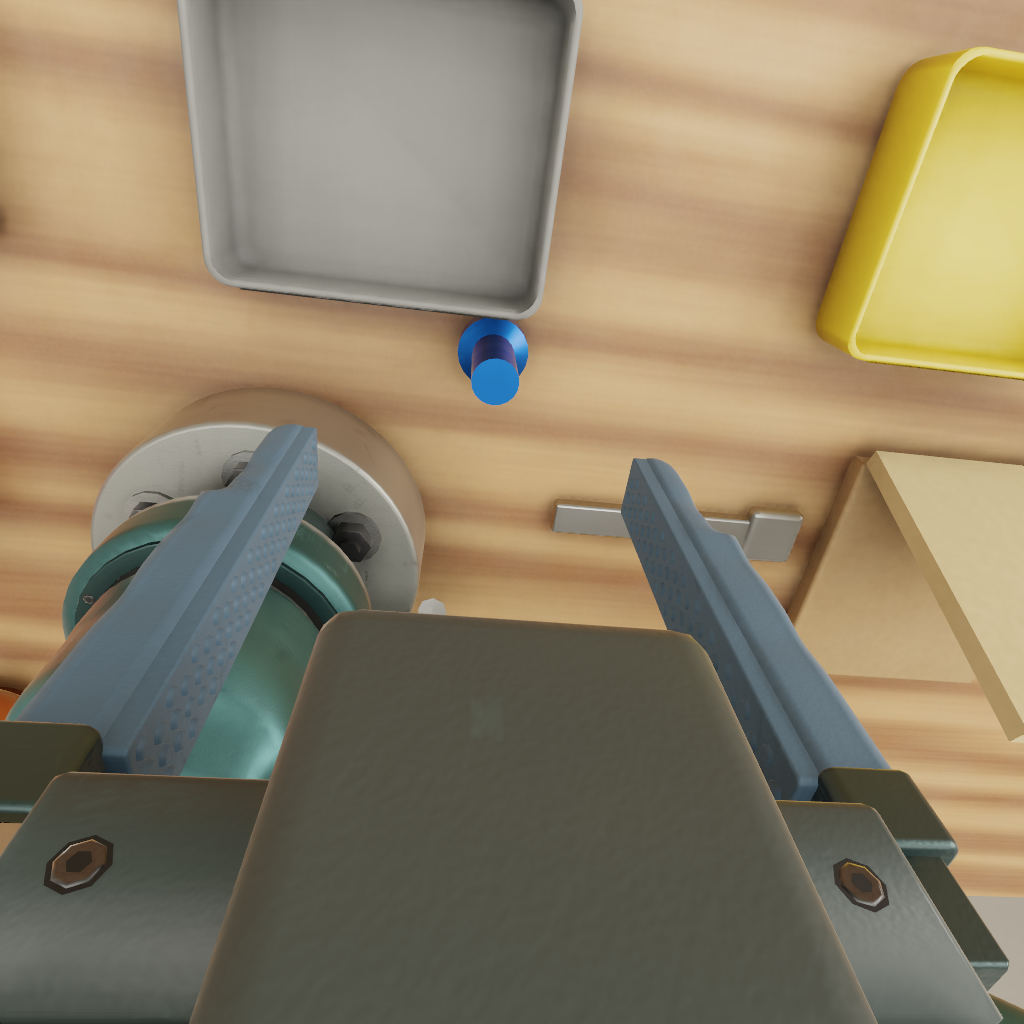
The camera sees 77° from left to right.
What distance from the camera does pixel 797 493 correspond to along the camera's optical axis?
343 mm

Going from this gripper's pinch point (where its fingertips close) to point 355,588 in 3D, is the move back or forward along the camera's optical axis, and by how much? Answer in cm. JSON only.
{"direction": "forward", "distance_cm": 8.5}

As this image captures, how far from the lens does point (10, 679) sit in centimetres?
38.1

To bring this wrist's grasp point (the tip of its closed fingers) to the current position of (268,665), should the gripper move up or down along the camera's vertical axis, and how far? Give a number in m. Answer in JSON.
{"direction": "down", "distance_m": 0.060}

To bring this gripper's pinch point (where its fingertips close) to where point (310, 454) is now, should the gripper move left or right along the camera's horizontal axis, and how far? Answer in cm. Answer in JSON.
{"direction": "left", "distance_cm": 3.9}

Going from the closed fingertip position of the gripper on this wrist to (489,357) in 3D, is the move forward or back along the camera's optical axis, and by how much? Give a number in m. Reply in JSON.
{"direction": "forward", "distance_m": 0.081}

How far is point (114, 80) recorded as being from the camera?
241 mm

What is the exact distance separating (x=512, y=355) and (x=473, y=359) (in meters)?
0.016

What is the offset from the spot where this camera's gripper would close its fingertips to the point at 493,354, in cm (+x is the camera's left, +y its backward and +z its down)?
(-0.2, -8.4, -5.2)

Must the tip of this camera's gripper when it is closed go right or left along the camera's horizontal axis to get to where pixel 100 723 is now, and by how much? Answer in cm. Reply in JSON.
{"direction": "left", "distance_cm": 3.9}

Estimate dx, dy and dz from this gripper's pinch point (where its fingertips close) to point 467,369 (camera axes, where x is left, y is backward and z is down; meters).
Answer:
(0.011, -0.121, -0.054)

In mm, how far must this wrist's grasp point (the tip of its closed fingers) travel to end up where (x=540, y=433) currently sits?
155

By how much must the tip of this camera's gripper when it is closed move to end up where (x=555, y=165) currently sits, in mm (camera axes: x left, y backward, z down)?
(-25, -62, -115)

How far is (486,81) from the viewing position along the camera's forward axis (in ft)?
0.796

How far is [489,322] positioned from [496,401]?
46mm

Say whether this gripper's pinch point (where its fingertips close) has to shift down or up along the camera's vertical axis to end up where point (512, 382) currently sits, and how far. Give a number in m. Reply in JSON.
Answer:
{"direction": "up", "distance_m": 0.040}

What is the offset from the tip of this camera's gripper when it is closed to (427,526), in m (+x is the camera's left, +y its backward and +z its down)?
(0.036, -0.174, 0.019)

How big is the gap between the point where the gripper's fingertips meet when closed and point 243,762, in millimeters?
112

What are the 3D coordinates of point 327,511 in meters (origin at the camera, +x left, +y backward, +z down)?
(0.082, -0.283, 0.000)
